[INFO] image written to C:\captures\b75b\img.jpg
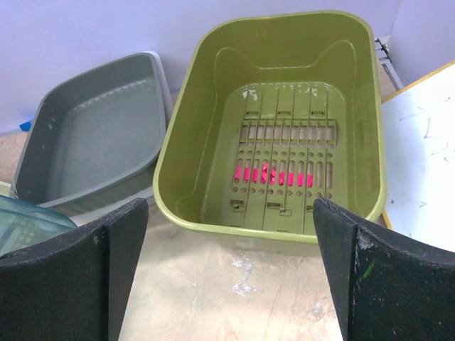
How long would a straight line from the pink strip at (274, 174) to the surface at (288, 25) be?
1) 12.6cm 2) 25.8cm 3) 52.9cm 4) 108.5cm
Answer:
2) 25.8cm
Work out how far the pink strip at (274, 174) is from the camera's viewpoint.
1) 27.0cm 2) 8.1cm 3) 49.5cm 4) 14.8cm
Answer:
3) 49.5cm
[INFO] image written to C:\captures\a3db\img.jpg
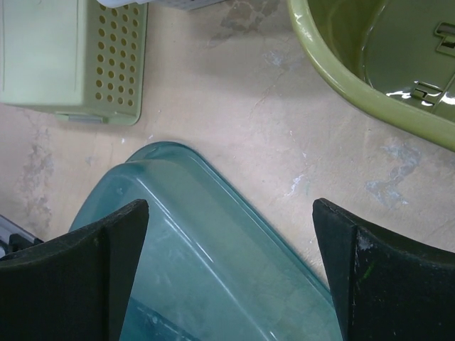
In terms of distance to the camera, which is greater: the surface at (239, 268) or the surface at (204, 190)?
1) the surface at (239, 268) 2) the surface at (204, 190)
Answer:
2) the surface at (204, 190)
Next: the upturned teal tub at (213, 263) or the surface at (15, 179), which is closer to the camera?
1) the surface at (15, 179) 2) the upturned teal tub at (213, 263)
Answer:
2) the upturned teal tub at (213, 263)
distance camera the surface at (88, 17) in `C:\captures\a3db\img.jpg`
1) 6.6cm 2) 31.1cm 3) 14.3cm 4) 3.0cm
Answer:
2) 31.1cm
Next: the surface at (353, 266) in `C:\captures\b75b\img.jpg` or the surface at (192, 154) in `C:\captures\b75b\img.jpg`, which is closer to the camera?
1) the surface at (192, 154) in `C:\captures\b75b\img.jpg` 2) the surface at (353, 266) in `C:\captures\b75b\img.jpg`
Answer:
2) the surface at (353, 266) in `C:\captures\b75b\img.jpg`
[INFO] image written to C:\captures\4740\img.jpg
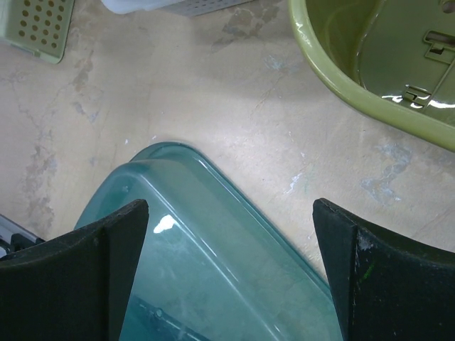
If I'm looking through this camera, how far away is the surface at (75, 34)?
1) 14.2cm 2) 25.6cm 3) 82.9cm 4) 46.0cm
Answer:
4) 46.0cm
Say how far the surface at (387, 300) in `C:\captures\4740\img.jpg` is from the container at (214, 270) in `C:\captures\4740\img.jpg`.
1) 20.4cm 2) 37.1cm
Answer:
1) 20.4cm
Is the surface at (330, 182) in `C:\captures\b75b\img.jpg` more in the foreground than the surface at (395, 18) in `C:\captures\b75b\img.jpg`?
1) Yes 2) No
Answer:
1) Yes
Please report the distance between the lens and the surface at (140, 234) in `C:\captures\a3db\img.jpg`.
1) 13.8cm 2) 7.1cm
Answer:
1) 13.8cm
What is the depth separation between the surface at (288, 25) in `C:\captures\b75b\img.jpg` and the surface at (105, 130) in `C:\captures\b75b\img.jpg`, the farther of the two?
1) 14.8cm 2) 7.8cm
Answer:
2) 7.8cm
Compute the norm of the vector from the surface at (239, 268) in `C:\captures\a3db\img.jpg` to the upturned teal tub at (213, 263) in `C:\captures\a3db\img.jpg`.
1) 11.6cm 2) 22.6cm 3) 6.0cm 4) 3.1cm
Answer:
4) 3.1cm
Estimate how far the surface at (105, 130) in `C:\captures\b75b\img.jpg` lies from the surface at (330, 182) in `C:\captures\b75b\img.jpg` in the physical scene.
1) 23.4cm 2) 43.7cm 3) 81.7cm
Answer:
2) 43.7cm
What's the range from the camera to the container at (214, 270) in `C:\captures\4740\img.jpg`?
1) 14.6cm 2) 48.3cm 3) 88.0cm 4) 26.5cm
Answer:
4) 26.5cm
